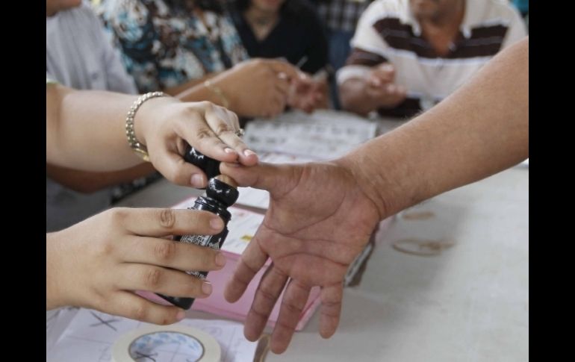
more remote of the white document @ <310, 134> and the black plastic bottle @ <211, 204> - The white document.
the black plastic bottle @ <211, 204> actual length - 4.8 in.
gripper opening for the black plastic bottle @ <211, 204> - 1.3 in.
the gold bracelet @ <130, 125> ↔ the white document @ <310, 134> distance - 17.1 in.
